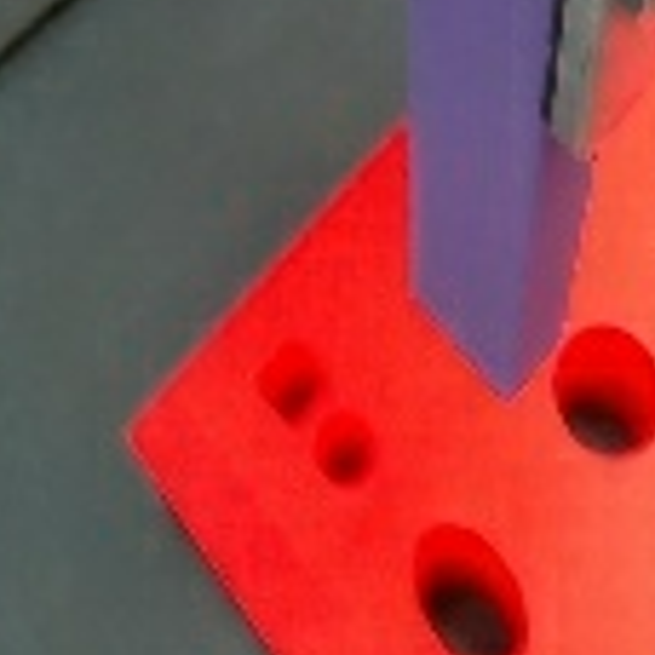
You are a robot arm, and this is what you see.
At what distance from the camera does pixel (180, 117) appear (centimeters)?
40.8 cm
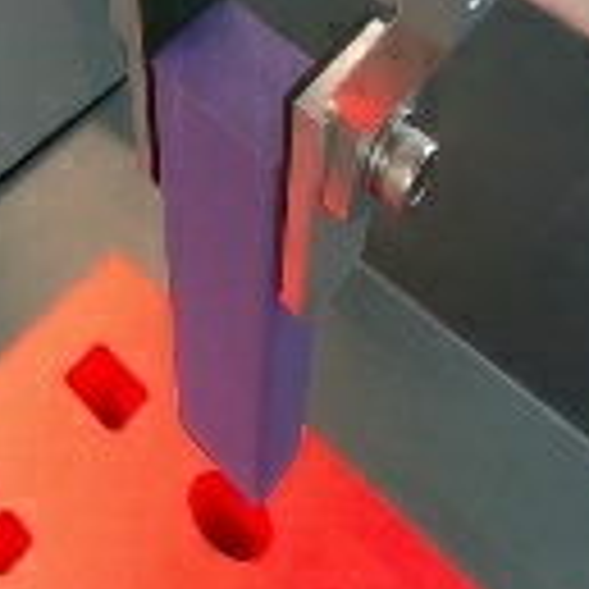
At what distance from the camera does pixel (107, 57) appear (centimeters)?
49.6 cm
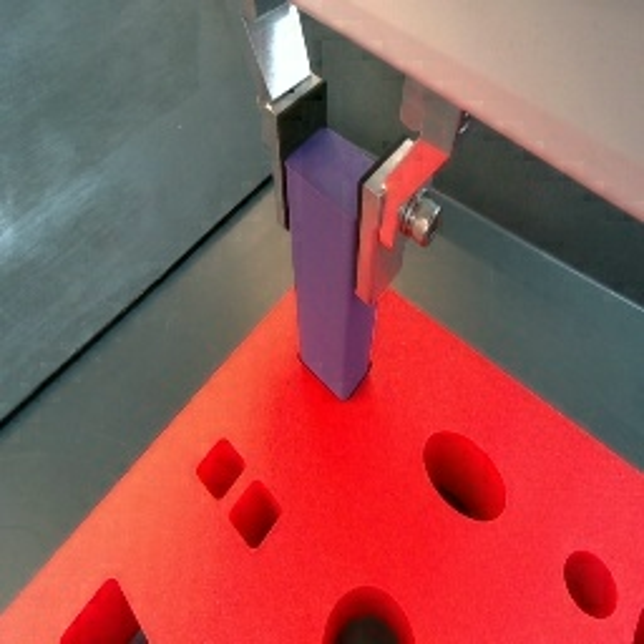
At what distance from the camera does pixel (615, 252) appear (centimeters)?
25.8 cm
